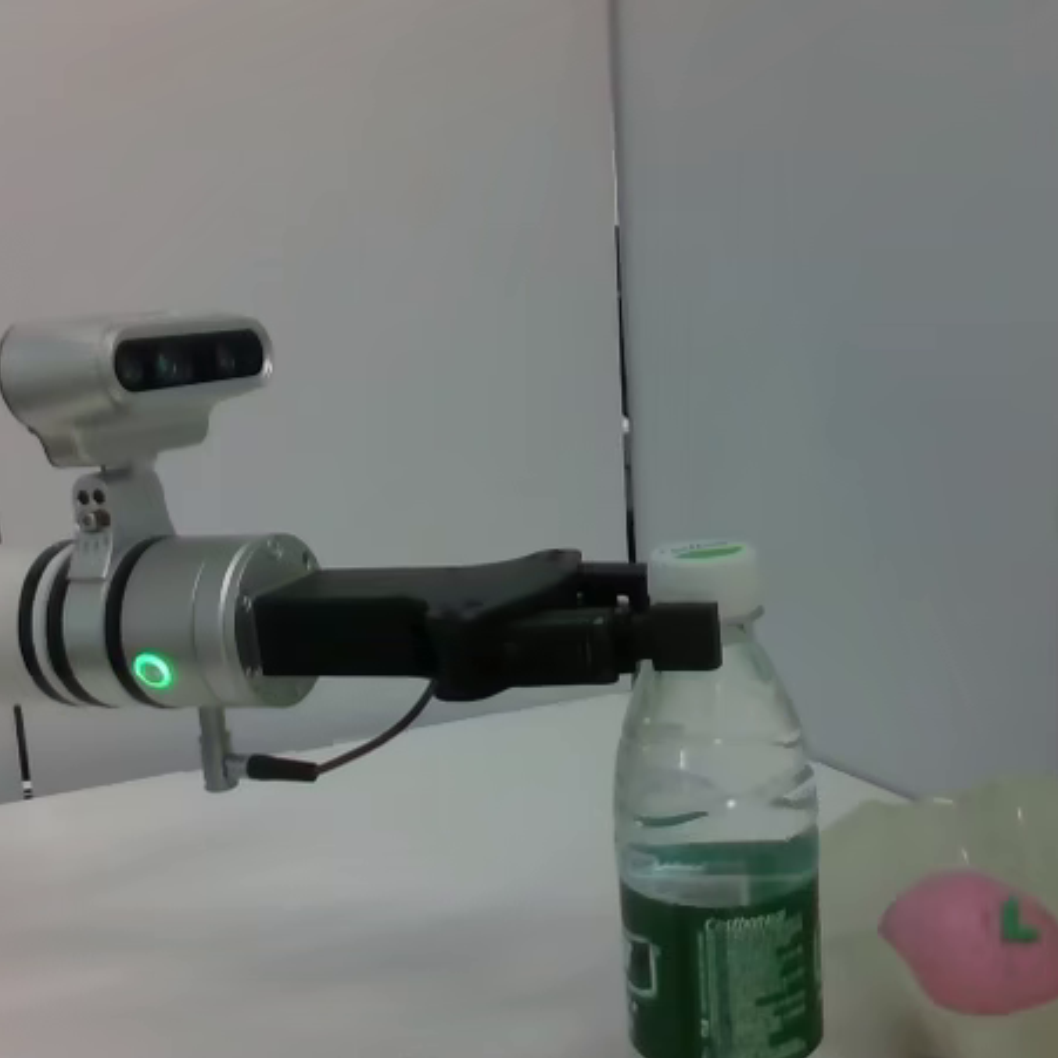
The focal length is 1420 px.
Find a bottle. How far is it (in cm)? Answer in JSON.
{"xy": [716, 796], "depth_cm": 41.6}
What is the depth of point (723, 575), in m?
0.41
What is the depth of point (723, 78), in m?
0.83
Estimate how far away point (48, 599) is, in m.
0.47
